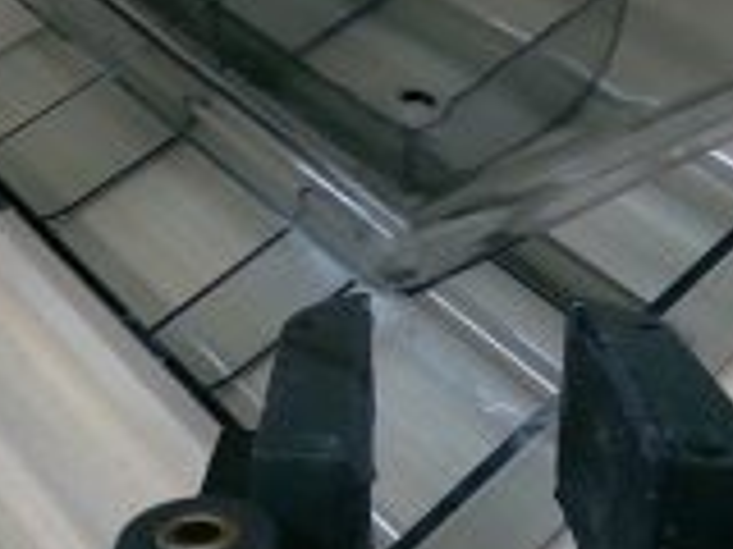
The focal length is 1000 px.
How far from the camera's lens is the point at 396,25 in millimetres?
234

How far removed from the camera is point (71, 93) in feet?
0.762

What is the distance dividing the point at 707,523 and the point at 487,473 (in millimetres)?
25

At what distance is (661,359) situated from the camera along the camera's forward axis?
0.284 feet

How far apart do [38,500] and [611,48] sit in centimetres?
14.3

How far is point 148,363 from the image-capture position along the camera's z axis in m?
0.181

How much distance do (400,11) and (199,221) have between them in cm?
7.4

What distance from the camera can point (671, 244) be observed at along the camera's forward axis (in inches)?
7.36

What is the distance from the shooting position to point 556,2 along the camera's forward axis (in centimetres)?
22.1

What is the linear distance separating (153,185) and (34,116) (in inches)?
1.56

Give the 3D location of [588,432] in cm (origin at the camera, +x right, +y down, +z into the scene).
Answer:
(2.0, 1.5, 9.1)

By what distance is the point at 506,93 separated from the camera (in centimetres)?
20.2

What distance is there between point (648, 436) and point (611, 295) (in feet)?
0.359

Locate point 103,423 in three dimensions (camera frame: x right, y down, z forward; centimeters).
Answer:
(-4.7, 2.7, 17.9)

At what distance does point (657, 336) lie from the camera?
3.56 inches

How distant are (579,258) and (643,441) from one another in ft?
0.376

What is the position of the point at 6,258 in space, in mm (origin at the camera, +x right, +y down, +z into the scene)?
(-74, -3, 206)

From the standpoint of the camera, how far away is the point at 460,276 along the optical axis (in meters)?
0.187
